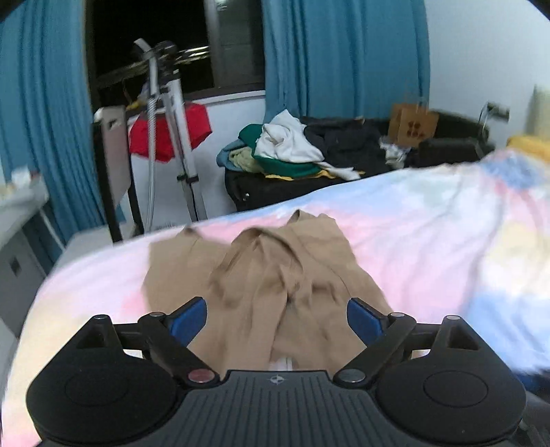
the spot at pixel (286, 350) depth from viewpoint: 22.3cm.
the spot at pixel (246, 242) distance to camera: 30.9cm.
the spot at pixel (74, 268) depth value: 32.0cm.
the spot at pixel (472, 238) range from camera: 34.1cm.
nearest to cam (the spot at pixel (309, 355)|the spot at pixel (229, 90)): The spot at pixel (309, 355).
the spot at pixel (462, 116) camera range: 124.9cm.
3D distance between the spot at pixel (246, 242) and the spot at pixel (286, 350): 13.9cm.
